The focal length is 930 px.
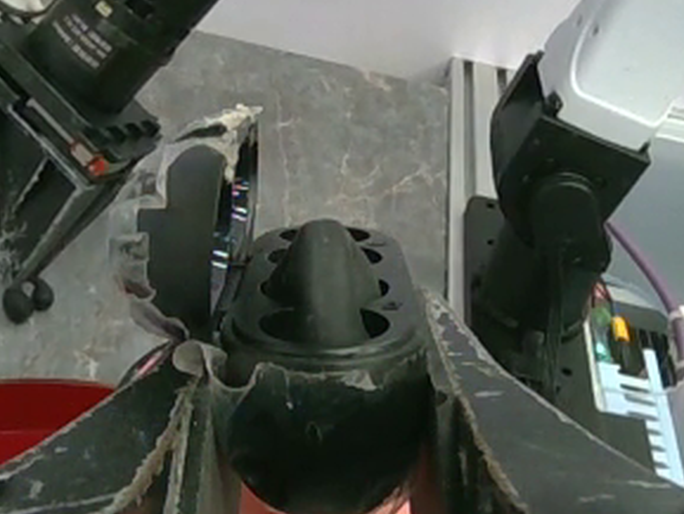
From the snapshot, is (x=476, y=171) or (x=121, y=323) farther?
(x=476, y=171)

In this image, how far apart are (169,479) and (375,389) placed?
0.023 metres

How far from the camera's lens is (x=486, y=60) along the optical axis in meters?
0.796

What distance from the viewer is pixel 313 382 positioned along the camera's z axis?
9.6cm

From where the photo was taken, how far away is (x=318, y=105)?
27.27 inches

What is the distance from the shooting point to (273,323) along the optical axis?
0.347 ft

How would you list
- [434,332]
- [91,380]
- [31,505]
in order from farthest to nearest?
[91,380] → [434,332] → [31,505]

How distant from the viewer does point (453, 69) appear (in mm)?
778

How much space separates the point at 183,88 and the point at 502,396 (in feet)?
1.966

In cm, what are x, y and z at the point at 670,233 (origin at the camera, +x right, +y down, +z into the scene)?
(23.5, -1.7, 66.3)

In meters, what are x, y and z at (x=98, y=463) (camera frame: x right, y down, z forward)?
(-0.022, 0.018, 0.084)

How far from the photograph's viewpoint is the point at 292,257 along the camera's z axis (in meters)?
0.111

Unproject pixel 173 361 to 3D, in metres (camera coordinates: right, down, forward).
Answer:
(-0.020, 0.012, 0.111)

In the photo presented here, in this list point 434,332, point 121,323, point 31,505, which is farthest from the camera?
point 121,323

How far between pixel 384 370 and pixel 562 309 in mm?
432

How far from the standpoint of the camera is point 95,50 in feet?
1.361

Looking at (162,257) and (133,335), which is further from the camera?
(133,335)

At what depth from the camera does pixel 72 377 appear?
1.502 ft

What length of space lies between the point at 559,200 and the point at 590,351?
0.135 meters

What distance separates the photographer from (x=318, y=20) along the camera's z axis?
2.555ft

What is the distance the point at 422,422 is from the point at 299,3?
70.4cm

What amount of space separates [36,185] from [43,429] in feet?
0.371

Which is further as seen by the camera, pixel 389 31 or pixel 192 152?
pixel 389 31
